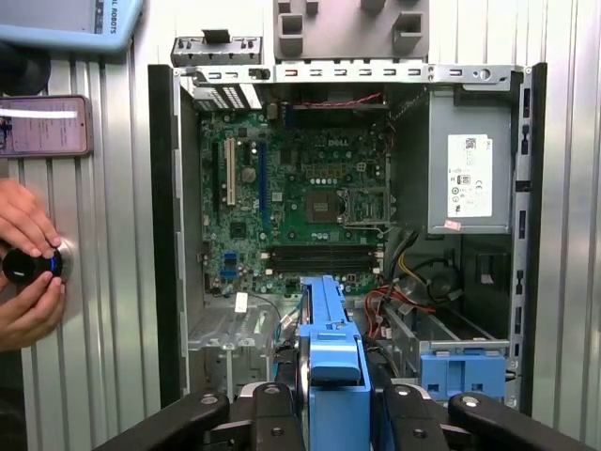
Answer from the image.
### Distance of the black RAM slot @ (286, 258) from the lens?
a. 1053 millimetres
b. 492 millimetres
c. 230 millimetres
b

